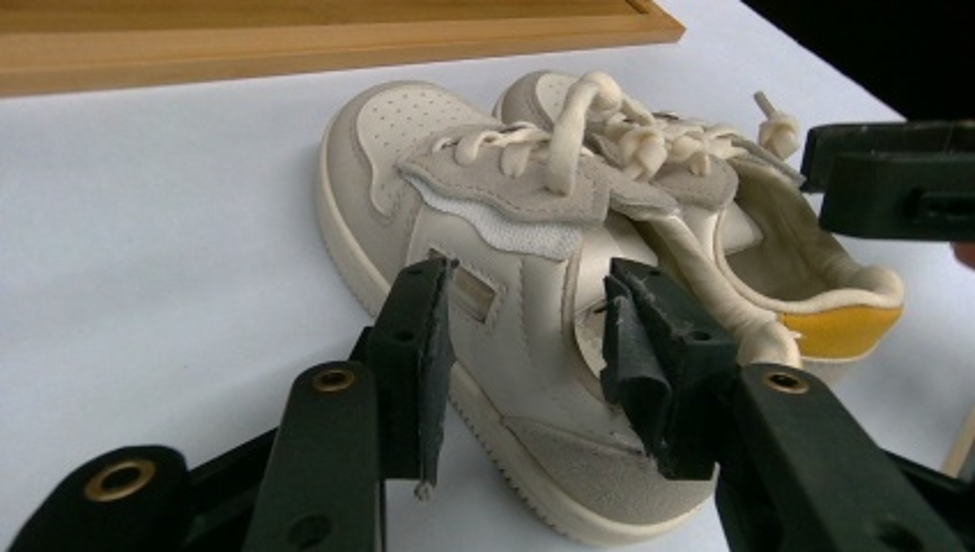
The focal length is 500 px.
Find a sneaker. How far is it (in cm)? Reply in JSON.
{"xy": [451, 185], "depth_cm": 10.9}
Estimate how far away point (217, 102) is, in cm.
19.0
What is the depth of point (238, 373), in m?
0.14
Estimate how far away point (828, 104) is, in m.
0.38
